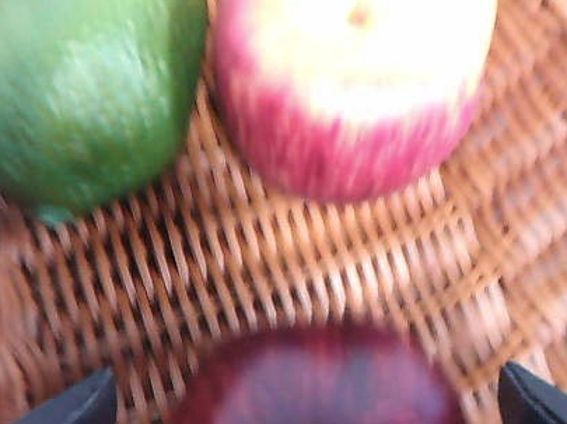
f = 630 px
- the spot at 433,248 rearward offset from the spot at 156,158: 2.9 centimetres.
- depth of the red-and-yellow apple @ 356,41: 14.0 centimetres.
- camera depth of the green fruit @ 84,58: 14.8 centimetres.
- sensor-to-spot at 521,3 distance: 17.5 centimetres.
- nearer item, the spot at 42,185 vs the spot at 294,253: The spot at 42,185.
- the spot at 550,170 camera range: 17.3 centimetres.
